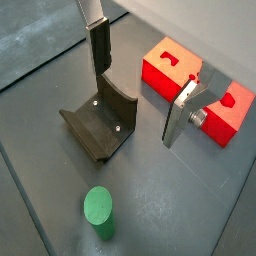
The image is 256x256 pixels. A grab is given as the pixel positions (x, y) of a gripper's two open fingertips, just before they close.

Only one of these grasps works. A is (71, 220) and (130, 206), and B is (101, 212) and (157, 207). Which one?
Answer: A

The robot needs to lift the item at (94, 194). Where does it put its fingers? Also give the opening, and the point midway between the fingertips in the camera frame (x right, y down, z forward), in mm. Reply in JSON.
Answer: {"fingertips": [[81, 228], [119, 198]], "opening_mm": 54, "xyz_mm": [-31, 83, 201]}

